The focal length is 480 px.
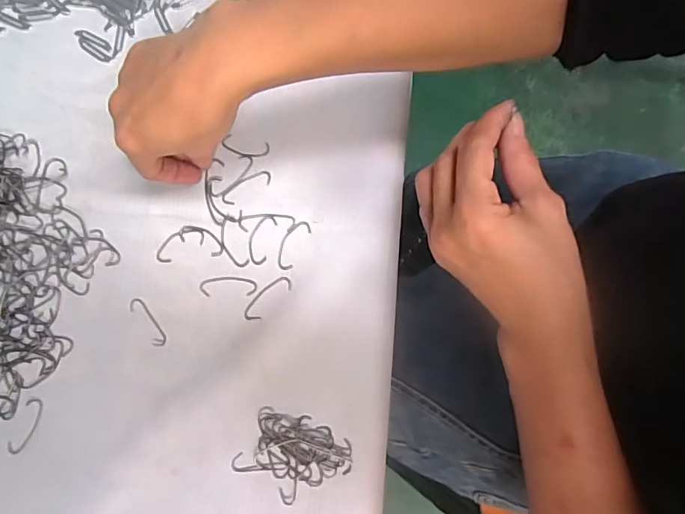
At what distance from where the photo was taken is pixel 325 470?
1.050ft

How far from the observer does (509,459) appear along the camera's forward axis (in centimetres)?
35.3

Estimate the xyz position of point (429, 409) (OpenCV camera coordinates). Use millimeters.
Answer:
(69, 123, 395)

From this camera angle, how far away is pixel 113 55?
0.375 m

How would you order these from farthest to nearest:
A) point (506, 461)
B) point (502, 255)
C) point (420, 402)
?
point (420, 402) → point (506, 461) → point (502, 255)

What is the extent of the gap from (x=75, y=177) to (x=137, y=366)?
15.0 centimetres

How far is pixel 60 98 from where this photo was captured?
0.363 meters

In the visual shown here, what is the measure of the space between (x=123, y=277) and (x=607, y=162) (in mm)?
442

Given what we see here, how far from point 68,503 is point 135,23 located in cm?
35.8

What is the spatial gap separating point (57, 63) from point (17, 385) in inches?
9.76

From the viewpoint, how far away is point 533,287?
247 millimetres

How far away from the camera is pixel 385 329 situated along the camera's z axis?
1.143 ft

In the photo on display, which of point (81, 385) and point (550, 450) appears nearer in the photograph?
point (550, 450)

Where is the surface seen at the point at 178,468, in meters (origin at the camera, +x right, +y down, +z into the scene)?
(-0.109, 0.140, 0.314)

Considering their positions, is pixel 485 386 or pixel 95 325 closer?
pixel 95 325

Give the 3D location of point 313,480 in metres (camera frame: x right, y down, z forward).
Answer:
(-0.020, 0.148, 0.318)

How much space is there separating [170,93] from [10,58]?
22.0cm

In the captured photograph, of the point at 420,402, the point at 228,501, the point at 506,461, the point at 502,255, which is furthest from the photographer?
the point at 420,402

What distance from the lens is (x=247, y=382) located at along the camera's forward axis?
33.1 cm

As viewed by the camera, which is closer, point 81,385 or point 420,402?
point 81,385

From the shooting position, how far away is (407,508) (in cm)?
108.4

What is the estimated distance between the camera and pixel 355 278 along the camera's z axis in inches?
13.88

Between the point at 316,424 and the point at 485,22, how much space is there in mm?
262
